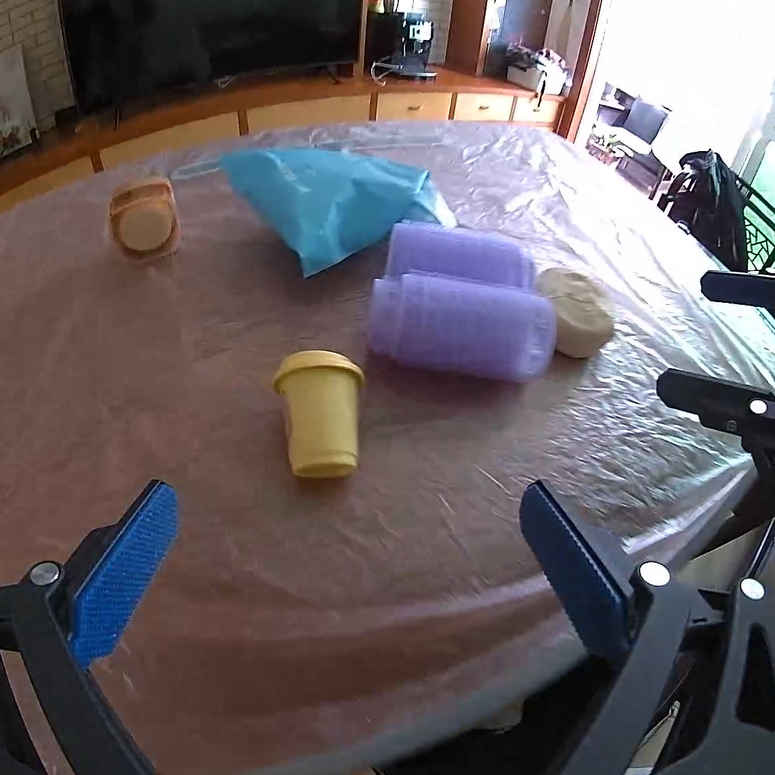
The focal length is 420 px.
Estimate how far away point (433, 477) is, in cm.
15.5
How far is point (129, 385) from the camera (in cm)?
17.3
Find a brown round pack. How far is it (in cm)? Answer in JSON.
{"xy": [145, 220], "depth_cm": 21.3}
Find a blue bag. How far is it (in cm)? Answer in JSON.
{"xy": [331, 203], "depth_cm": 20.4}
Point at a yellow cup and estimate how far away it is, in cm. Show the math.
Location: (321, 420)
Edges: (318, 350), (318, 479)
Span in pixels = 479 − 350 = 129 px
True span ≈ 4.5 cm
Depth = focal length × true span / span in pixels = 420 × 4.5 / 129 = 14.7 cm
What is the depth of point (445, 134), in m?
0.372
